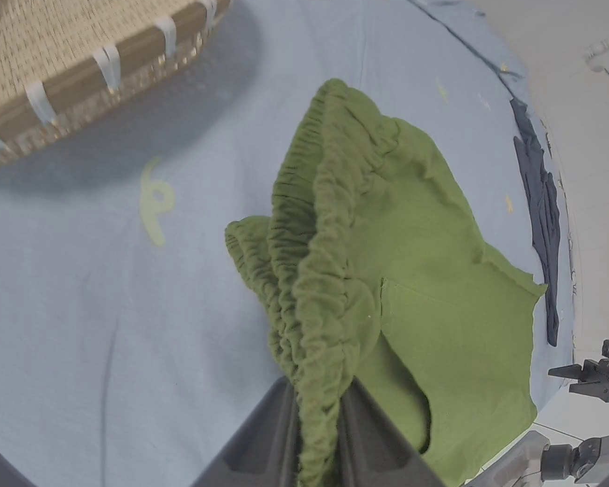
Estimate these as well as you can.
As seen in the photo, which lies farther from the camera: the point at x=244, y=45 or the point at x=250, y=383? The point at x=244, y=45.
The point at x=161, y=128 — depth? Approximately 5.4 inches.
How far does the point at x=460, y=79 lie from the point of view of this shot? Approximately 14.5 inches.
